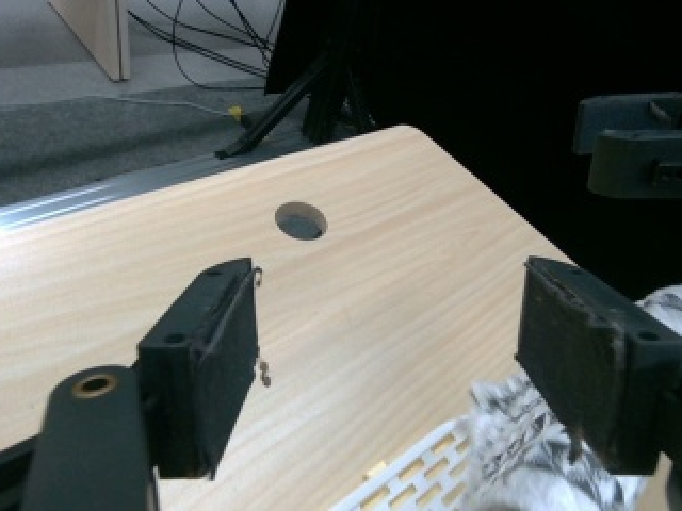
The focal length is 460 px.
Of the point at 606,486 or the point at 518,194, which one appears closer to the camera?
the point at 606,486

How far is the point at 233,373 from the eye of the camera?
8.5cm

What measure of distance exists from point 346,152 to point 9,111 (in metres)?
1.18

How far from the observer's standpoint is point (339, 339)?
35.8cm

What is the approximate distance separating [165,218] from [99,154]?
1.03 meters

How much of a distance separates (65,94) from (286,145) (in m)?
0.65

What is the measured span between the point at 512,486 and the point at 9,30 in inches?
74.73

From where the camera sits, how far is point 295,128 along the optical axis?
1.56m

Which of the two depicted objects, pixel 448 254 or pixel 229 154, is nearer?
pixel 448 254

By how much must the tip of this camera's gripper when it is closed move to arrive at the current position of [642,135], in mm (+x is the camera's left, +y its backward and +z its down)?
(-96, -49, -51)

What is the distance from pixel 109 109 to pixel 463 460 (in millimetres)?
1423

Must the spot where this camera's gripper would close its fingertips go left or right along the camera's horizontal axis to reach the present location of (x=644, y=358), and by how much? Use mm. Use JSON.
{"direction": "right", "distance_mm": 31}

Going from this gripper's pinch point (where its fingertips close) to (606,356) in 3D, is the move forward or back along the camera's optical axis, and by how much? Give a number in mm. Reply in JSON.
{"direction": "back", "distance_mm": 43}

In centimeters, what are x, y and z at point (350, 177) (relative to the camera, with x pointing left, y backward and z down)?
(-1.1, -49.3, -8.3)

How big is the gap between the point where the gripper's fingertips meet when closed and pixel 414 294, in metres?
0.30

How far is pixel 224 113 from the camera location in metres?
1.52

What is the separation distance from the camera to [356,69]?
54.23 inches

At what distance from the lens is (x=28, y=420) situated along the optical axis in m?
0.27

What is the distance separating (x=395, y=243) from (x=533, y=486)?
1.110 feet

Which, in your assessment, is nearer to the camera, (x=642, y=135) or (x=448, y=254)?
(x=642, y=135)

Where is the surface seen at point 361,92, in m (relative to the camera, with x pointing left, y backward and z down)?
(-0.063, -1.404, -0.496)

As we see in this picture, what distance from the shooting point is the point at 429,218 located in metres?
0.49

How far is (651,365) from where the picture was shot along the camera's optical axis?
0.07 meters

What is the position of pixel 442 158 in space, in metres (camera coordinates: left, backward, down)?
(-0.126, -0.570, -0.120)

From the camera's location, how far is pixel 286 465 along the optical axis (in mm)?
287

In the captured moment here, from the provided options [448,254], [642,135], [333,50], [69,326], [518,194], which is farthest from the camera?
[333,50]

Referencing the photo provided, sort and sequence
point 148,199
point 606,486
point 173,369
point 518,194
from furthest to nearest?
point 518,194, point 148,199, point 606,486, point 173,369
